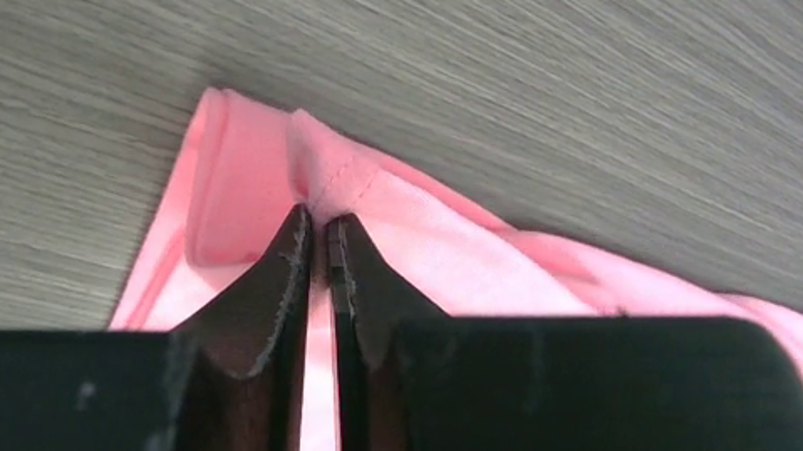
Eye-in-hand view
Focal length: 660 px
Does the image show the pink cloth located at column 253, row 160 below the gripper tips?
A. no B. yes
A
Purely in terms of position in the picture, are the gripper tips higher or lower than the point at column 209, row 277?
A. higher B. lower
A
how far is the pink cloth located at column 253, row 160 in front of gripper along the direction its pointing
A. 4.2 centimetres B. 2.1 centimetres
A
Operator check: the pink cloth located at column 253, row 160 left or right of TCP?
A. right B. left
B
